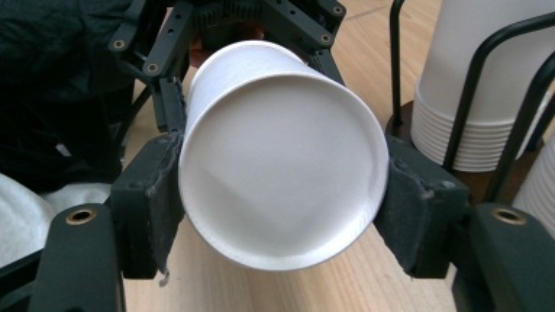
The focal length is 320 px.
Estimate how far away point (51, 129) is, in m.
0.35
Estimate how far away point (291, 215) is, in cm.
8.4
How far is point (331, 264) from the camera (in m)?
0.22
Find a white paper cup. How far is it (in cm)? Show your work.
Location: (284, 156)
Edges: (217, 249), (328, 79)
Span in pixels = √((328 - 217)² + (249 - 79)²) = 203 px
True span ≈ 5.1 cm
Distance = focal length × true span / span in pixels = 320 × 5.1 / 203 = 8.0 cm
